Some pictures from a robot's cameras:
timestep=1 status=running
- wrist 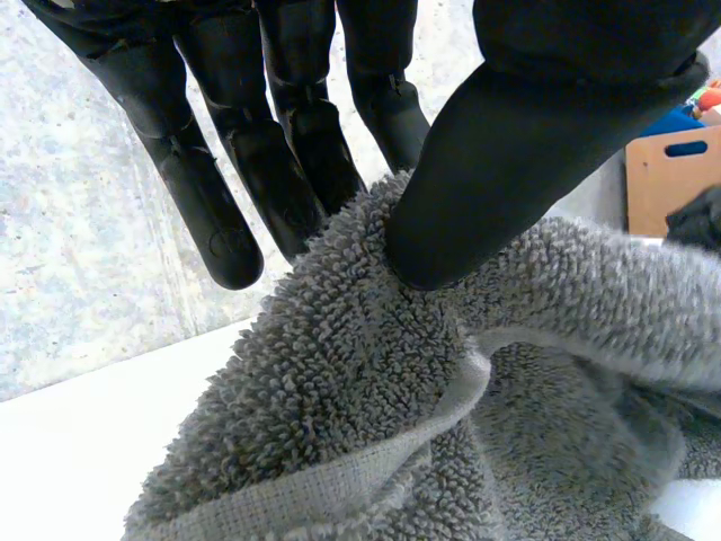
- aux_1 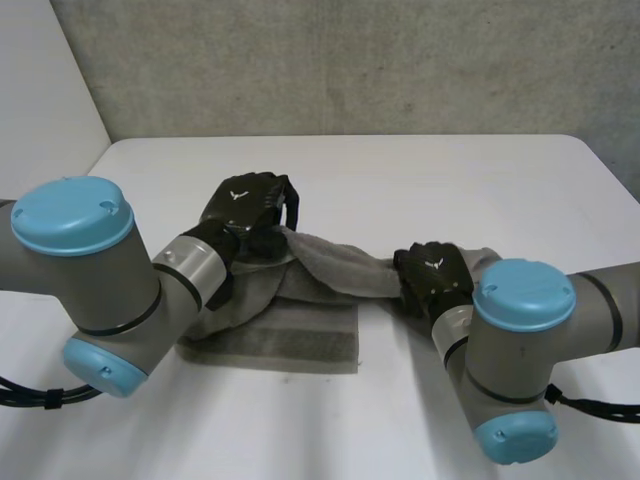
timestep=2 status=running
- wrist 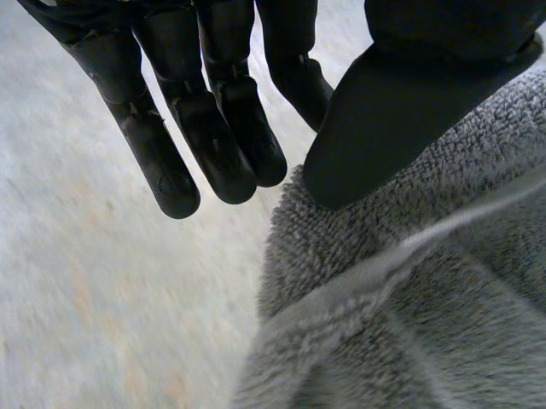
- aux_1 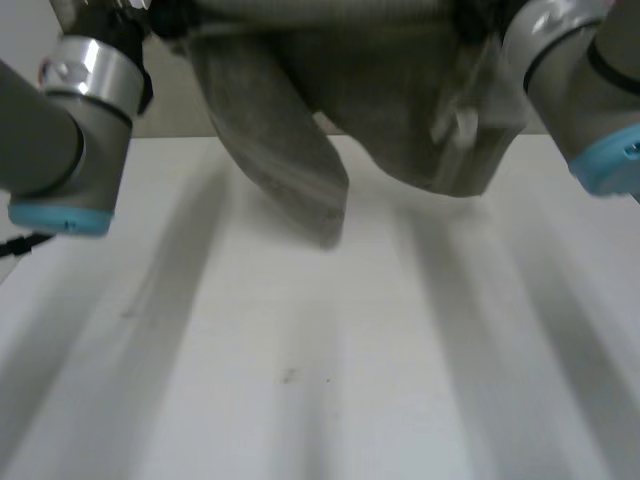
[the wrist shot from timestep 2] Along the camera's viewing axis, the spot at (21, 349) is 48.1cm out.
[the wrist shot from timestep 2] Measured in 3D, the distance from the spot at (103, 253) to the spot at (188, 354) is 22.1cm.
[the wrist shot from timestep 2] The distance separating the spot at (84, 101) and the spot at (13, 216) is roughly 28.0cm.
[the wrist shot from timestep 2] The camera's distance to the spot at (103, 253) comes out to 55.8cm.
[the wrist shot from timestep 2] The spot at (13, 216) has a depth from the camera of 56.9cm.
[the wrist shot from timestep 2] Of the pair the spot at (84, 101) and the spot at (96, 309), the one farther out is the spot at (84, 101).
